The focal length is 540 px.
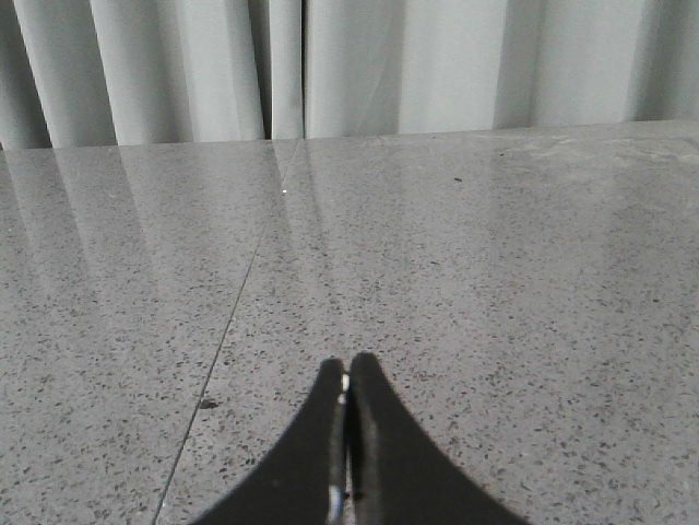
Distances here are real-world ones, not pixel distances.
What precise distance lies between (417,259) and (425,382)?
0.12 metres

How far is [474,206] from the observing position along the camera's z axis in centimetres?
44.1

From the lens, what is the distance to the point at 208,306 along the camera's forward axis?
0.32m

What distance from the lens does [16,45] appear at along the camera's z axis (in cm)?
66.9

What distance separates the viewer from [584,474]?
197 millimetres

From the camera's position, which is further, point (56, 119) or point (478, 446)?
point (56, 119)

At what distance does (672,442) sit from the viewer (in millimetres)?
208

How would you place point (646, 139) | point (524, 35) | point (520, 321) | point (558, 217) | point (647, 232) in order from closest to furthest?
point (520, 321) < point (647, 232) < point (558, 217) < point (646, 139) < point (524, 35)

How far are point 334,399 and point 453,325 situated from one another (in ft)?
0.67

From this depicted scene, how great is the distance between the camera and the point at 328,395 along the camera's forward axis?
0.09m

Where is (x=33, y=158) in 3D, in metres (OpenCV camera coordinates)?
(-0.373, -0.109, 0.647)

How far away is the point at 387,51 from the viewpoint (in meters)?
0.66

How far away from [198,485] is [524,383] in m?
0.14

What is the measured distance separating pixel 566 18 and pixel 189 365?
0.60 m

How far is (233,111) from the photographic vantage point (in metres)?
0.66

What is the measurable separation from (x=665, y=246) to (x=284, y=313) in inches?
10.03

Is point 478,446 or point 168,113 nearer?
point 478,446

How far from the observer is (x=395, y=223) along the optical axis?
41.6 cm

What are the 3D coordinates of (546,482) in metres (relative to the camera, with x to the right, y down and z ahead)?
(0.072, 0.083, 0.194)

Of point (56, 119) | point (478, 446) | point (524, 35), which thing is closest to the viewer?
point (478, 446)

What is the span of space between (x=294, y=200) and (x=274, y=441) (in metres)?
0.28

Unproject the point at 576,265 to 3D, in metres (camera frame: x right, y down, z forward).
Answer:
(0.145, 0.010, 0.341)

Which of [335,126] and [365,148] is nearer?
[365,148]
